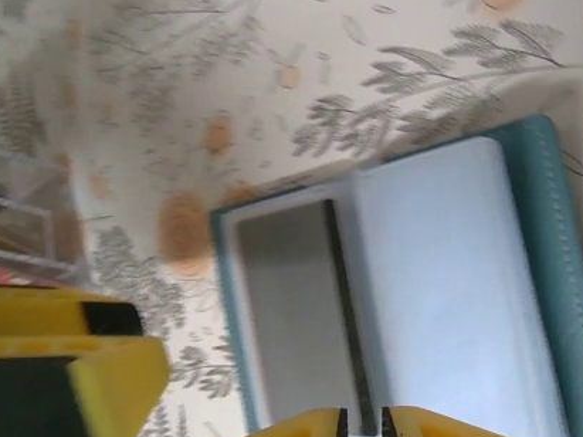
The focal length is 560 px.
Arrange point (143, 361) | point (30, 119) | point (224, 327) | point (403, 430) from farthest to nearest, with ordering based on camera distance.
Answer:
point (30, 119)
point (224, 327)
point (143, 361)
point (403, 430)

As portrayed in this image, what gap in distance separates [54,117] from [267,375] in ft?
0.72

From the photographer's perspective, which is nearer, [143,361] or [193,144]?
[143,361]

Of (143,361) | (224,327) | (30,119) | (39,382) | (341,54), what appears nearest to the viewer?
(39,382)

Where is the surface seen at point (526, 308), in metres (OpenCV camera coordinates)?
(0.067, 0.026, 0.151)

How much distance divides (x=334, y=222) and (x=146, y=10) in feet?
0.52

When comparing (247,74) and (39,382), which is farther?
(247,74)

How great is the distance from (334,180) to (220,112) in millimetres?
70

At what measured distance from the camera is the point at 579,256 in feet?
0.47

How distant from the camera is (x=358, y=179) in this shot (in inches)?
7.54

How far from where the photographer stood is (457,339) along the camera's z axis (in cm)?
16.8

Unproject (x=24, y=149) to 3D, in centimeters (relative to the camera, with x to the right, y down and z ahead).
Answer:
(-17.2, -4.5, 38.1)

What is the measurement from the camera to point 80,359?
15.6cm

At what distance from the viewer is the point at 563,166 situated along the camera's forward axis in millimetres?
150

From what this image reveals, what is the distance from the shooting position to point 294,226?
212 millimetres

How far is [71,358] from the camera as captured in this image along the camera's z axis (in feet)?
0.52

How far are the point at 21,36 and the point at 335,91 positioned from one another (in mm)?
256

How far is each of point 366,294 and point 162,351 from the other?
7.0 cm

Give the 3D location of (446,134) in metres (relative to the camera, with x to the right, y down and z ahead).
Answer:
(0.051, -0.028, 0.179)

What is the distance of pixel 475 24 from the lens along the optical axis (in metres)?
0.17

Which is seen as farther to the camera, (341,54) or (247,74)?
(247,74)

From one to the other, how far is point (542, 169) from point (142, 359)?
13.2 cm

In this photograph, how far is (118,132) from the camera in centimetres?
30.7
